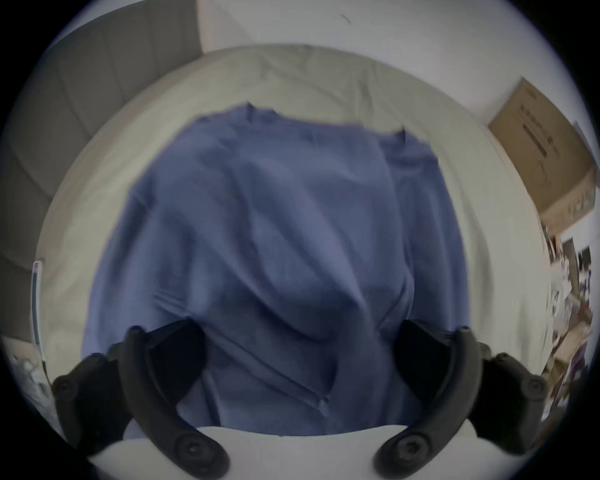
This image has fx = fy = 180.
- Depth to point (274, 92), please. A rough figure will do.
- 15 cm.
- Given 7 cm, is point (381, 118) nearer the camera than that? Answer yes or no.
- No.
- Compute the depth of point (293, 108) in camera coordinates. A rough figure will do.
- 14 cm.
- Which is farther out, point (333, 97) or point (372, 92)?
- Point (372, 92).
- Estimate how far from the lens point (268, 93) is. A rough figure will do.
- 15 cm.
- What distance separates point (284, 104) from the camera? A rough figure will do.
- 14 cm.
